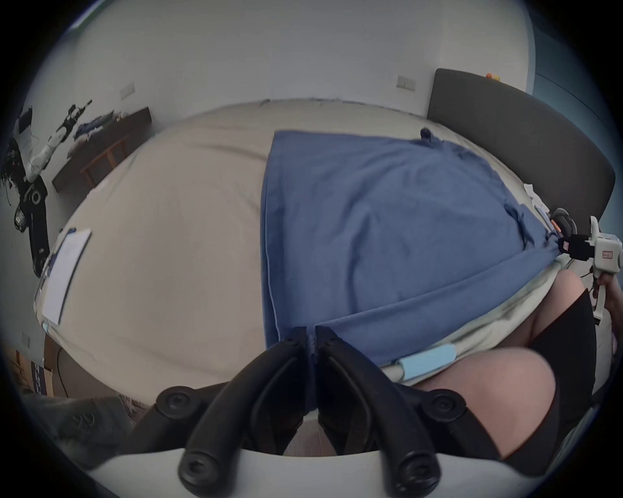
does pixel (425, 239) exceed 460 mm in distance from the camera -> No.
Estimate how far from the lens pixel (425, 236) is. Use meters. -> 0.191 m or so.
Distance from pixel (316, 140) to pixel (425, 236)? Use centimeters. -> 30.3 cm or so.
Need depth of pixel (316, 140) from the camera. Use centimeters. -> It's 35.5 cm away.
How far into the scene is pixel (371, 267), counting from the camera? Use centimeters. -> 16.5 cm.
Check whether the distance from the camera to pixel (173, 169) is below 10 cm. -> No.
